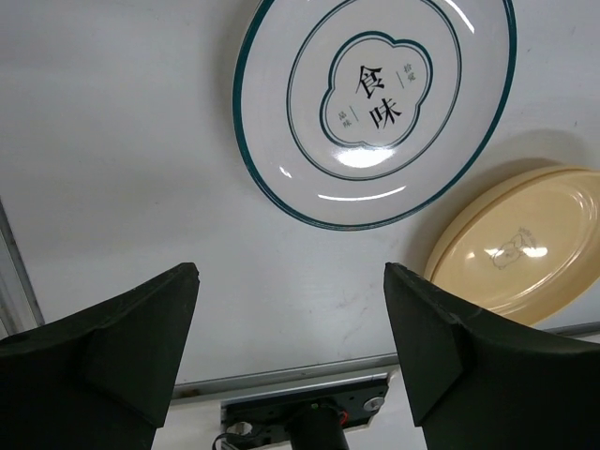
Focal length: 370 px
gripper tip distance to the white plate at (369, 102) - 140 millimeters
